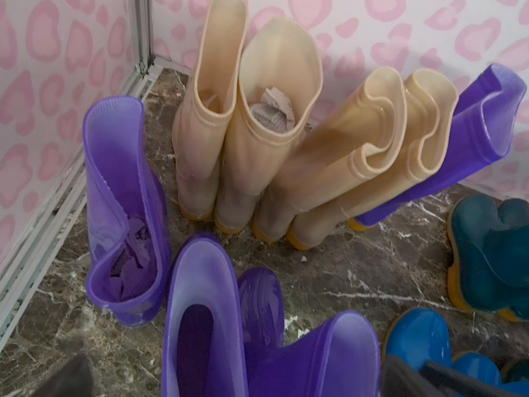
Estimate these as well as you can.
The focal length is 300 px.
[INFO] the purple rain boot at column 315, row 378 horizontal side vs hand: right
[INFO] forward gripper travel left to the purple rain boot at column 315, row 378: 0.053 m
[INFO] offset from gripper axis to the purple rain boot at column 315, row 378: right by 0.050 m, down by 0.082 m
